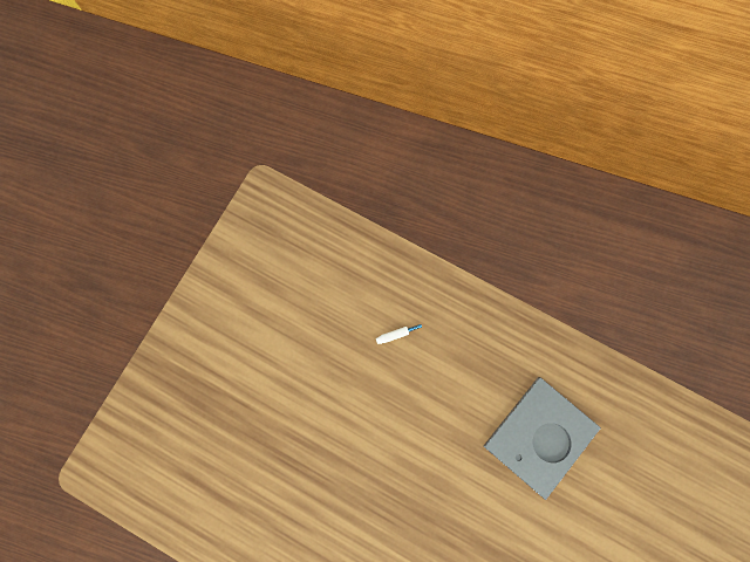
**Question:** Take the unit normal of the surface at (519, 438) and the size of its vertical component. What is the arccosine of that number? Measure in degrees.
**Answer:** 0

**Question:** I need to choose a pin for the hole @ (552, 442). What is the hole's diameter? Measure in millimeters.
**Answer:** 35

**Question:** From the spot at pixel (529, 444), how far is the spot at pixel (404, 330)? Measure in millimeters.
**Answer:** 151

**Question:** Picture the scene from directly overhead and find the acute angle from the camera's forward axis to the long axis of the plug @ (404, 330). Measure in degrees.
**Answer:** 72

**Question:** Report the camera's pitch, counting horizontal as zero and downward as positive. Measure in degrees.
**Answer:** 79

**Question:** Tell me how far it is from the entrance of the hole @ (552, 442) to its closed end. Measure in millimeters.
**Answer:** 7

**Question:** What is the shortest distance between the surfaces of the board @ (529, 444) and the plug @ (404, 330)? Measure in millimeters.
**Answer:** 112

